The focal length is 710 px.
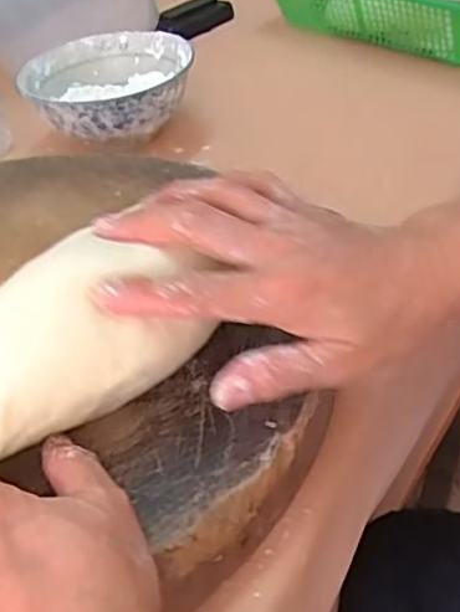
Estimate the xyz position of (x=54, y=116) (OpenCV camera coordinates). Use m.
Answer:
(-0.140, -0.153, 0.569)

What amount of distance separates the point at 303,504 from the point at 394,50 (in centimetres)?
54.4

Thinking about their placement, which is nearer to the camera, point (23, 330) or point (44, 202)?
point (23, 330)

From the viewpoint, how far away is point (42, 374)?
0.289 m

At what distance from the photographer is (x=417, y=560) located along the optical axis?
536 mm

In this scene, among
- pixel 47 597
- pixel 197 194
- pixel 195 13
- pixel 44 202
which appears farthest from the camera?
pixel 195 13

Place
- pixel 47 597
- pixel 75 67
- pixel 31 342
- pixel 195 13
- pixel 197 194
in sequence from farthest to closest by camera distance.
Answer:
pixel 195 13, pixel 75 67, pixel 197 194, pixel 31 342, pixel 47 597

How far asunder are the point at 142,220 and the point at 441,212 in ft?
0.451

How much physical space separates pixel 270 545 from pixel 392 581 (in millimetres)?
254

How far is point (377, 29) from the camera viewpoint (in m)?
0.712

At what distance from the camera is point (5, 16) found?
0.788 metres

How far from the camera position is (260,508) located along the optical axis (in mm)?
306

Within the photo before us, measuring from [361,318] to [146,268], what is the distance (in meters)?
0.093

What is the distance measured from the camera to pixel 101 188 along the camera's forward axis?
0.482 metres

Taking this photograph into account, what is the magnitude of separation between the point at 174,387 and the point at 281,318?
0.234 feet

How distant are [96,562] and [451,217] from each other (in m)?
0.204

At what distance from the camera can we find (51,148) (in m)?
0.624

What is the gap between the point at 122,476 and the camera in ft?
1.021

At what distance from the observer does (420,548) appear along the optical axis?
54.1 cm

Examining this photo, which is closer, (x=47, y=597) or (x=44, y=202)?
(x=47, y=597)

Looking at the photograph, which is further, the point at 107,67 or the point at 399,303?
the point at 107,67

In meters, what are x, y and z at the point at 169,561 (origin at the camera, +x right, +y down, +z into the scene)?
(-0.023, 0.097, 0.283)

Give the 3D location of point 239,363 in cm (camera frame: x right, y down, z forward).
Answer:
(0.4, 2.3, 29.8)
